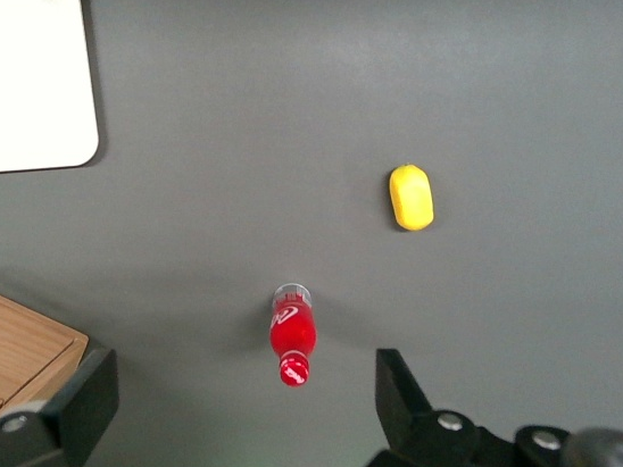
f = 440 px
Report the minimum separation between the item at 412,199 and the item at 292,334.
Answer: 0.145 meters
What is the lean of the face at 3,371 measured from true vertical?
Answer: 1 deg
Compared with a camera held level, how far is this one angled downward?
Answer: 77 deg
